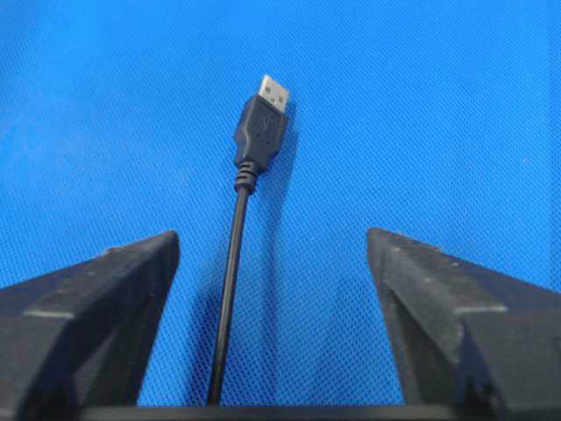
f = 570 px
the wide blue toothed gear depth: Not in view
distance from camera to the plug: 18.9 centimetres
depth to the point at (168, 123): 20.9 centimetres
